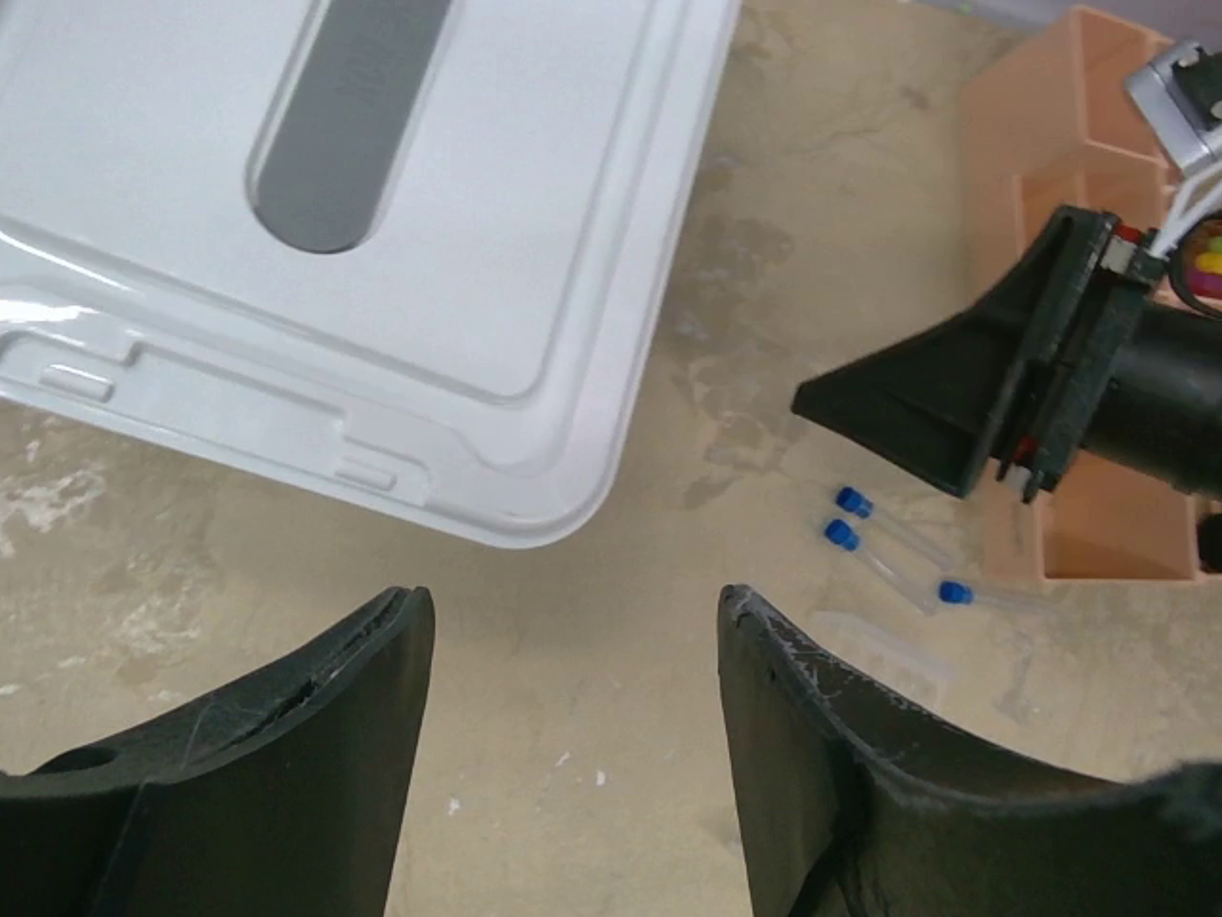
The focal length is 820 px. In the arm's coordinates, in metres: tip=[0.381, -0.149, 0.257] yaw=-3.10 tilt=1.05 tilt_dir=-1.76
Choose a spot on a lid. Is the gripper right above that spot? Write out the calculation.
Lid: pixel (268, 230)
Going straight down, the gripper lands at: (398, 608)
Error right in the image ≈ -0.060 m
Error up in the image ≈ 0.100 m
Image right, in the arm's axes = (cos(yaw), sin(yaw)) = (cos(-3.10), sin(-3.10)) = (-0.999, -0.042)
Image up, in the arm's axes = (-sin(yaw), cos(yaw)) = (0.042, -0.999)
Move = error right * image right + error up * image up = -0.060 * (-0.999, -0.042) + 0.100 * (0.042, -0.999) = (0.064, -0.097) m
New position = tip + move = (0.381, -0.149) + (0.064, -0.097) = (0.445, -0.246) m
Distance to move = sqrt(0.064^2 + (-0.097)^2) = 0.116 m
Lined up (within 0.02 m)? 0.116 >= 0.02, so no
